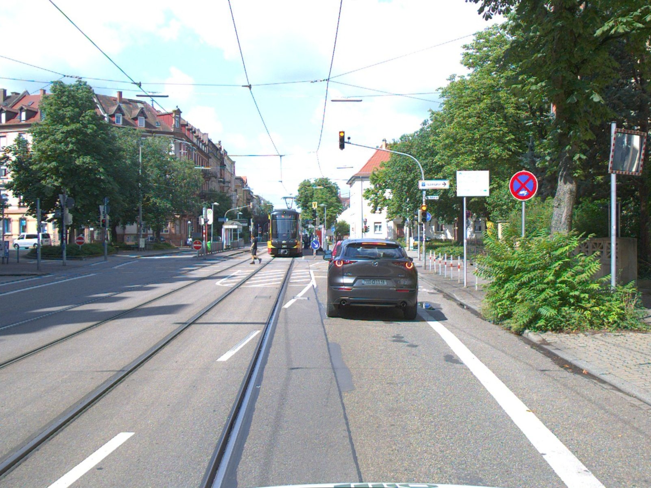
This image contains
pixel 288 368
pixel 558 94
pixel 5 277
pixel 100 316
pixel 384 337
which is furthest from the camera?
pixel 5 277

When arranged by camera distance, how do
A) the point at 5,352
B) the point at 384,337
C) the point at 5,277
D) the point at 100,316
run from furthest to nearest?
1. the point at 5,277
2. the point at 100,316
3. the point at 384,337
4. the point at 5,352

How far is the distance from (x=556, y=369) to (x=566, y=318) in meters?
3.15

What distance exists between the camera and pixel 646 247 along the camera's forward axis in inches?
687

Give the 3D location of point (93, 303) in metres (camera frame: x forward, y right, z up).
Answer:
(15.82, -5.49, -1.33)

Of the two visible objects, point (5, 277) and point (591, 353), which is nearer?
point (591, 353)

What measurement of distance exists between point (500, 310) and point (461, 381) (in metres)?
5.57

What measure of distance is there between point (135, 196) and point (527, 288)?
52.4 m

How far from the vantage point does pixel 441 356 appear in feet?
28.8

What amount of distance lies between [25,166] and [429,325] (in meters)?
51.1

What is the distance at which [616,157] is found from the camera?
34.9 feet

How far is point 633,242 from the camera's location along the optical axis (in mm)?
16673

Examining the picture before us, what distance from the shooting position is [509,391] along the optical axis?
695 centimetres

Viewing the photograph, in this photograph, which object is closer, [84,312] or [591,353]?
[591,353]

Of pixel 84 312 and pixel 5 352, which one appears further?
pixel 84 312

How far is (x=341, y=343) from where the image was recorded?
381 inches

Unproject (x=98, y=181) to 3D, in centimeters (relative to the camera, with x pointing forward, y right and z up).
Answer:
(5294, -1801, 477)

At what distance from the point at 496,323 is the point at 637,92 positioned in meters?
6.73

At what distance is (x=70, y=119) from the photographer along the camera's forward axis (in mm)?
52386

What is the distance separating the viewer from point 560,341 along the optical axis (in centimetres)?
1036

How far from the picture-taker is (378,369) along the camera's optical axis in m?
7.77

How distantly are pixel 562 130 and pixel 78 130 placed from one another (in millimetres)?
46966

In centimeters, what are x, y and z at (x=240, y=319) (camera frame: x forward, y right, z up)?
(1232, -159, -134)
